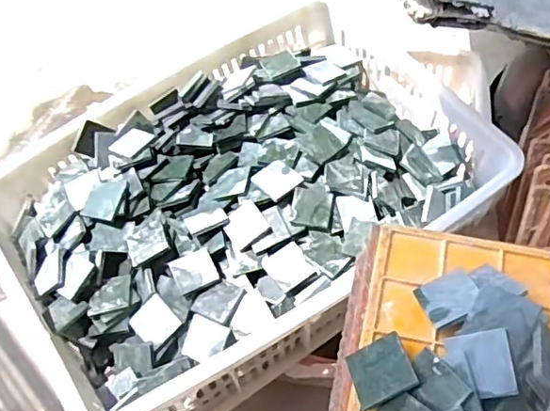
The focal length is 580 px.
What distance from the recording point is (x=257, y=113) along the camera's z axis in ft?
2.668

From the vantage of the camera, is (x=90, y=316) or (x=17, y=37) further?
(x=17, y=37)

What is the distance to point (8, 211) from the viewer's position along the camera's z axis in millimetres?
794

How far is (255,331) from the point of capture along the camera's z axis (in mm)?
660

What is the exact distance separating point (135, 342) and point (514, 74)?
0.688m

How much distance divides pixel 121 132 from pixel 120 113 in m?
0.027

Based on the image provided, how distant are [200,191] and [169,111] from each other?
0.420 ft

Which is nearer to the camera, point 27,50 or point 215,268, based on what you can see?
point 215,268

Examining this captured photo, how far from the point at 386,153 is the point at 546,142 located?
201 mm

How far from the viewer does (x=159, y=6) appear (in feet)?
4.248

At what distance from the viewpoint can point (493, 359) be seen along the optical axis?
420mm

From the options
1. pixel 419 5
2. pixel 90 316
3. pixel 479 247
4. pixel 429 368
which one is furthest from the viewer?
pixel 90 316

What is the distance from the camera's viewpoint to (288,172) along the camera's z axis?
2.441ft

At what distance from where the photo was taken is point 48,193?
2.661 feet

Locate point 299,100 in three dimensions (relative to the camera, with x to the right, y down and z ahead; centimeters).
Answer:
(3.4, -14.8, 81.8)

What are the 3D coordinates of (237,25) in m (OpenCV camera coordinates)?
(-0.077, -0.377, 1.237)

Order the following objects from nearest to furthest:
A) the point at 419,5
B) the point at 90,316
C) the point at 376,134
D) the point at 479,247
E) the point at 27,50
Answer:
the point at 479,247
the point at 419,5
the point at 90,316
the point at 376,134
the point at 27,50

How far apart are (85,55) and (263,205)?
68.2 centimetres

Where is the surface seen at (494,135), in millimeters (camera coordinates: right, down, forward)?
(279, -88, 722)

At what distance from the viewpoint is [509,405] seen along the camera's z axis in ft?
1.355

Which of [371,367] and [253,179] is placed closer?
[371,367]

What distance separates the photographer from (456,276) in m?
0.500

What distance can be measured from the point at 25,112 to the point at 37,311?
579mm
